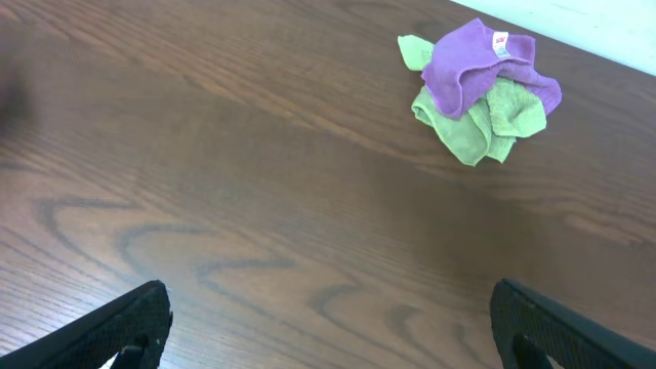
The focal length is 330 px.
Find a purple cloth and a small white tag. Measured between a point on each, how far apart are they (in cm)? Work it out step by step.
Purple cloth: at (465, 66), depth ≈ 43.1 cm
Small white tag: at (499, 37), depth ≈ 43.9 cm
Offset in the image plane ≈ 6.4 cm
Depth offset = 43.9 - 43.1 = 0.8 cm
Distance = √(offset in the image plane² + depth offset²) = √(6.4² + 0.8²) = 6.4 cm
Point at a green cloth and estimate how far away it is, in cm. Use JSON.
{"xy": [504, 117], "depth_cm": 46.6}
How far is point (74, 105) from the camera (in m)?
0.429
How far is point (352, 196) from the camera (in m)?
0.436
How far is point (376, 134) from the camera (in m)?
0.474
